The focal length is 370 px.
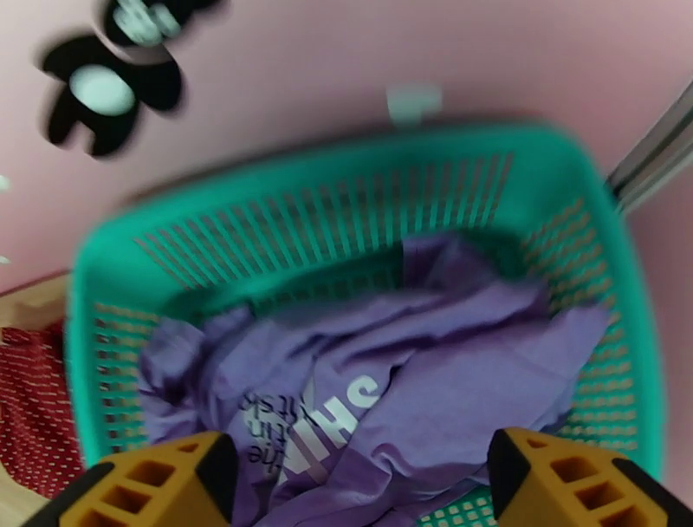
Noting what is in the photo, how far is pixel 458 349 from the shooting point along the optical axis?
0.660 feet

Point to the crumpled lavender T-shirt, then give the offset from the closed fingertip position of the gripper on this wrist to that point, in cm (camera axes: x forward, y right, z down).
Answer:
(450,356), offset (11.1, 5.2, -0.1)

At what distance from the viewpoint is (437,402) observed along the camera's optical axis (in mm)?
203

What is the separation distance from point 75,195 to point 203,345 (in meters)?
0.158

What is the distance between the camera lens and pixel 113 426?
0.175 metres

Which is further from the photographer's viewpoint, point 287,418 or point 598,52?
point 287,418

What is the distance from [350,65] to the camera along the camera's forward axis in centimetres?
16.4

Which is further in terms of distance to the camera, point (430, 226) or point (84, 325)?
point (430, 226)

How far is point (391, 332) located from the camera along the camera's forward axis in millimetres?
212

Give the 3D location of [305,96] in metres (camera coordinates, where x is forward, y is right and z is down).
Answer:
(0.181, -0.028, -0.096)

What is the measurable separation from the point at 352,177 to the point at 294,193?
1.36 inches

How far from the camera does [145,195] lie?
23.4 centimetres

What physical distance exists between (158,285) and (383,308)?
0.550ft

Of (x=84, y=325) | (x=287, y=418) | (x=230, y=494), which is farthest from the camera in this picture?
(x=287, y=418)

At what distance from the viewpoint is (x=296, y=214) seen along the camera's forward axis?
8.70 inches

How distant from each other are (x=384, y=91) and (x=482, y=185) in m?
0.090

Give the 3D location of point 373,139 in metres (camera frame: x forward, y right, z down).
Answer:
(0.192, 0.010, -0.073)

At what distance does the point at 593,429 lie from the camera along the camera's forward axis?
19.0 cm
